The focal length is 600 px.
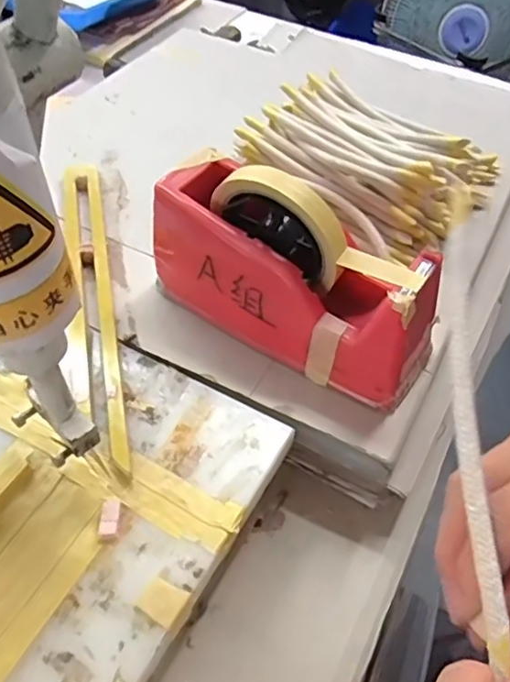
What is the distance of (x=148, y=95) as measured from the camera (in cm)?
62.5

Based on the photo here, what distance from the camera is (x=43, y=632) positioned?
12.53 inches

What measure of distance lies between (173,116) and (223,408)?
339 millimetres

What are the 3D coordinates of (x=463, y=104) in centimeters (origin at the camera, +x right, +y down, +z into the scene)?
(23.9, -27.0, 66.9)

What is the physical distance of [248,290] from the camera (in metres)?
0.39

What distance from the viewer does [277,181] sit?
0.35m

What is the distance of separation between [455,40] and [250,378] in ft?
4.61

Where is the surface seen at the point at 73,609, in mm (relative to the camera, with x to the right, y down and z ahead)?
(-95, 141, 325)

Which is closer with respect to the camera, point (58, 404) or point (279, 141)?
point (58, 404)

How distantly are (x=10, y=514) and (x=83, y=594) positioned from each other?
0.06m

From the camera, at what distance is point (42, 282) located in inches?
9.54

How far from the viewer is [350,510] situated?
42.1cm

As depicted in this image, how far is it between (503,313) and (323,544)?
0.58m

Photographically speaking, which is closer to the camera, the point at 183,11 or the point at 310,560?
the point at 310,560

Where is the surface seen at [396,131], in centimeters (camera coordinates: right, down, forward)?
(12.9, -19.0, 53.7)

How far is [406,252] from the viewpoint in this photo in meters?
0.48

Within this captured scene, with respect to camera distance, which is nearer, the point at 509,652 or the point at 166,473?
the point at 509,652

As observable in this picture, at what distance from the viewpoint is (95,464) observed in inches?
14.80

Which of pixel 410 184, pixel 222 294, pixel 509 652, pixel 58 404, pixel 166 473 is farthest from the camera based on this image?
pixel 410 184

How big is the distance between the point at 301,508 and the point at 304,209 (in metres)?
0.21

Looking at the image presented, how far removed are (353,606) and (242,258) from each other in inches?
9.26

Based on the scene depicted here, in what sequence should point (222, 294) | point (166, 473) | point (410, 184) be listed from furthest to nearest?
point (410, 184), point (222, 294), point (166, 473)

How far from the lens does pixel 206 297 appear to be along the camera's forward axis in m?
0.42
